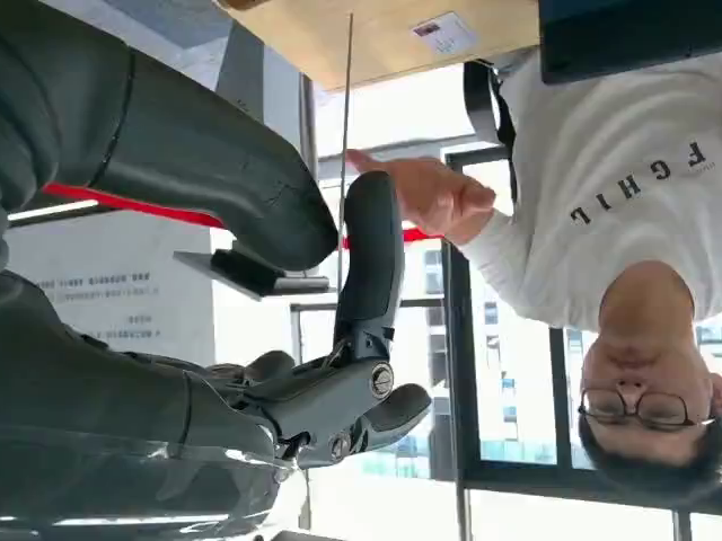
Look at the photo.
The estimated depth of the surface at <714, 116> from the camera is 2.5 ft.
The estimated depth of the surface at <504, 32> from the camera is 1.8 ft.
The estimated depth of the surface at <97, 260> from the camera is 12.3 ft.
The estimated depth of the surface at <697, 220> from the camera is 2.4 ft.
